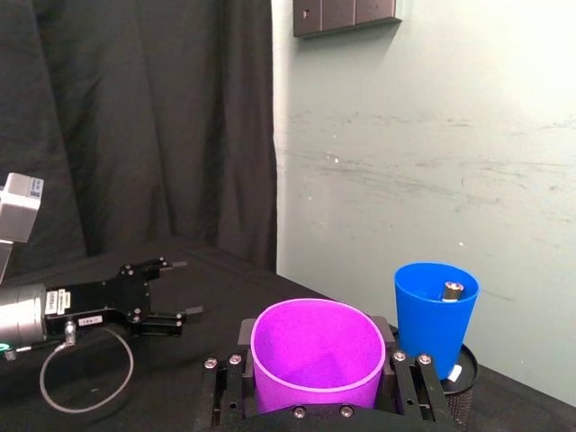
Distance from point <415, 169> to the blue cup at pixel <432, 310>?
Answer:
about 55.1 cm
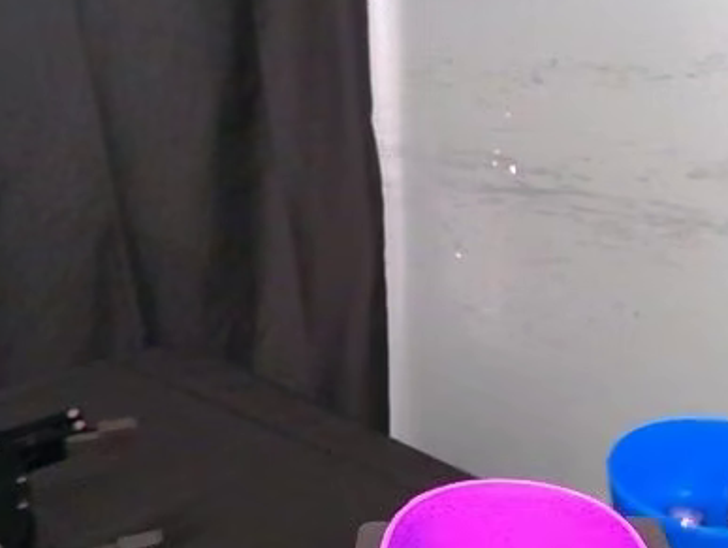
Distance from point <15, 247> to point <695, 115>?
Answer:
about 66.2 cm
